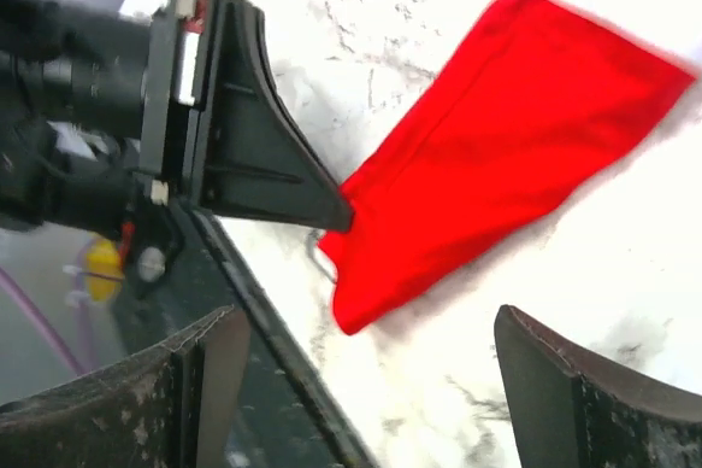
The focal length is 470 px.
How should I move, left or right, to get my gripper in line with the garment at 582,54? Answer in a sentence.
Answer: The side of the gripper that the garment at 582,54 is on is the right.
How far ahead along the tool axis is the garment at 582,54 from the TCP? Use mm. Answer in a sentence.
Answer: Along where the gripper points, the separation between its tips and the garment at 582,54 is 105 mm.
